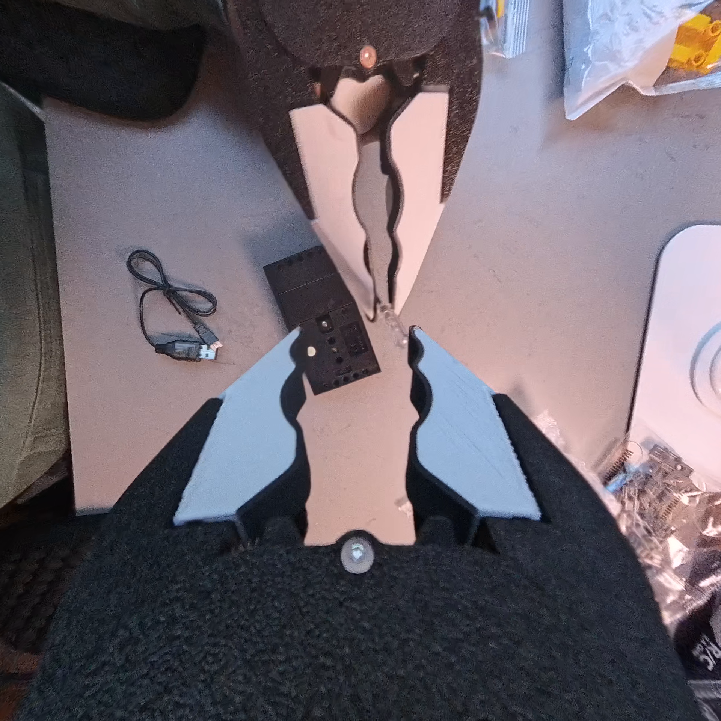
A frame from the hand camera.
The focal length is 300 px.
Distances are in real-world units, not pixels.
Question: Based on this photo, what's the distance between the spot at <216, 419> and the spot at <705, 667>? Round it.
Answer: Approx. 50 centimetres.

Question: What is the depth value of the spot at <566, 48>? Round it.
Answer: Approx. 22 centimetres.

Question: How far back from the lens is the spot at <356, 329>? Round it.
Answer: Approx. 23 centimetres.

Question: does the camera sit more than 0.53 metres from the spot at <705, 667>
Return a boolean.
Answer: False

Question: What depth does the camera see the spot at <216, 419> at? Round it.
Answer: Approx. 8 centimetres.

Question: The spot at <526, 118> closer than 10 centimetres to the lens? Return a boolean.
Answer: False

